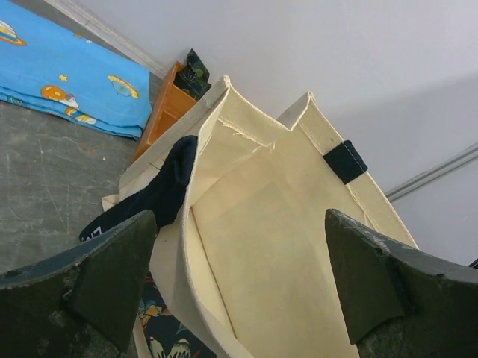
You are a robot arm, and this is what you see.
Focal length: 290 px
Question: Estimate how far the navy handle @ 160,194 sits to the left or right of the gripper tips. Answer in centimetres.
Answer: 4.9 to the left

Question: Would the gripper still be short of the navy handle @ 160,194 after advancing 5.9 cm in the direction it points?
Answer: no

